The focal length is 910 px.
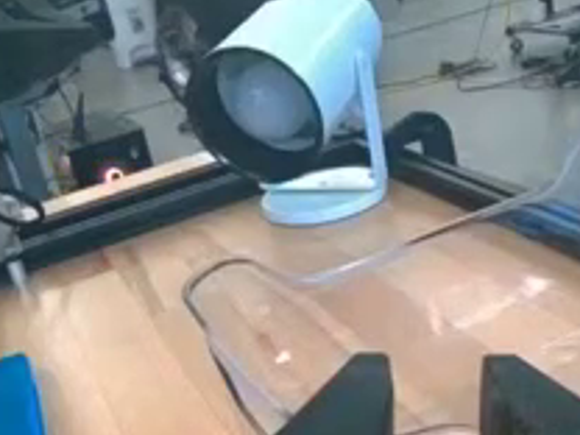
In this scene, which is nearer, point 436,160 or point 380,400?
point 380,400

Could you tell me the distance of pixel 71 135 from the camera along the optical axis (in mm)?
2764

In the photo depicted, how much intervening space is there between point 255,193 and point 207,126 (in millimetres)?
129

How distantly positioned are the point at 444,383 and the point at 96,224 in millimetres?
411

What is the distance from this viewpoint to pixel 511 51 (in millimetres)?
4433

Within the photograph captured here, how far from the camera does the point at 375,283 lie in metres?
0.593

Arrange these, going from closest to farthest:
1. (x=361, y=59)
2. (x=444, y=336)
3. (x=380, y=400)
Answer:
(x=380, y=400), (x=444, y=336), (x=361, y=59)

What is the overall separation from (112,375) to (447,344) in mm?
201

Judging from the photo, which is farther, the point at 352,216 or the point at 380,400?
the point at 352,216

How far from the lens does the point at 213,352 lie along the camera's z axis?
21.49 inches

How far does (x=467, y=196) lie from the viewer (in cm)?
67.9

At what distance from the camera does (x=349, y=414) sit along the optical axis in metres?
0.085

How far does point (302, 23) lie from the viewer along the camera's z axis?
0.668m

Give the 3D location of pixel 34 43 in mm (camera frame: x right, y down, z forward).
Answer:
(-157, -108, 584)

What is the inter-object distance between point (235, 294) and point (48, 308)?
148mm

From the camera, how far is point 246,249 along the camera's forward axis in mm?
696

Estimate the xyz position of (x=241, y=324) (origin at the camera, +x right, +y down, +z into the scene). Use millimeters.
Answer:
(-30, 68, 578)

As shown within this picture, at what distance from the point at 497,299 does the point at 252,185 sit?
1.053 ft

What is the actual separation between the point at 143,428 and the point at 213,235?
275mm

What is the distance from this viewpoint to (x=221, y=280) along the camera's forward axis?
654 mm

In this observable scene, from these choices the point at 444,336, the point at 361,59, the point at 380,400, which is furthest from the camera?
the point at 361,59

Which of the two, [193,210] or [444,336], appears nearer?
[444,336]

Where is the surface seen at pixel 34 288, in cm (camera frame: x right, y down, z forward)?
(-19.5, 5.6, 71.7)
